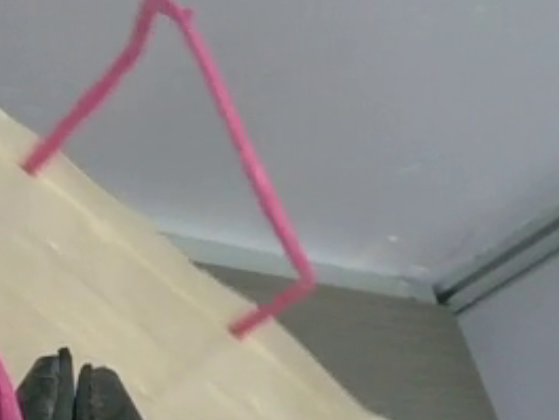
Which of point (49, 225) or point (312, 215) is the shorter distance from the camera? point (49, 225)
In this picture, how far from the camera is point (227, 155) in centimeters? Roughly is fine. 65 centimeters
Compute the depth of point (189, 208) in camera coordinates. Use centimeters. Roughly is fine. 68 centimeters
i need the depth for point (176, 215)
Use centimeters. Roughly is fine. 69 centimeters
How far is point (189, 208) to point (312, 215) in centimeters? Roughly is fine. 11 centimeters
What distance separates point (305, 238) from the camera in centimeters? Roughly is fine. 77 centimeters
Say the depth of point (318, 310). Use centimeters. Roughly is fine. 77 centimeters
